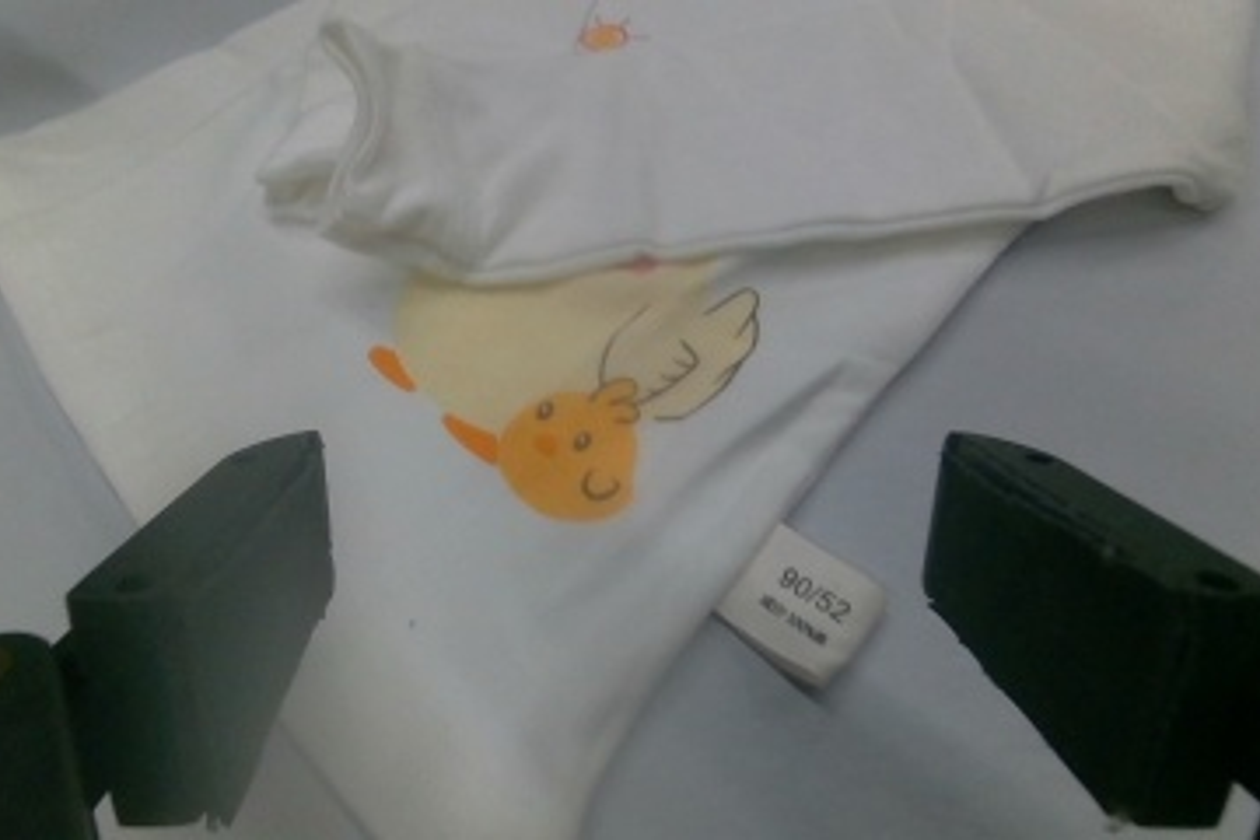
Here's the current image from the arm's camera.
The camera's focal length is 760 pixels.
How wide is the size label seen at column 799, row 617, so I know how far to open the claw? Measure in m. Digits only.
0.023
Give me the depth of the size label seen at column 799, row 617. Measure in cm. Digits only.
13.5
